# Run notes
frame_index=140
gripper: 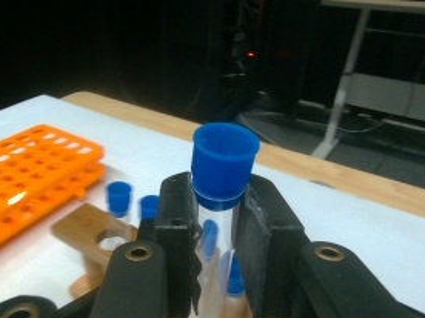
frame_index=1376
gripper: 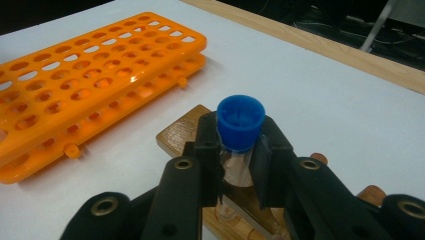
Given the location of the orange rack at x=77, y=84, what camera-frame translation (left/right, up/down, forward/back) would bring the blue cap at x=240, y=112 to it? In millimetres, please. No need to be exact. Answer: Left by 139 millimeters, up by 31 millimeters, forward by 125 millimeters
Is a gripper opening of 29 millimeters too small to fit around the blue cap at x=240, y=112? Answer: No
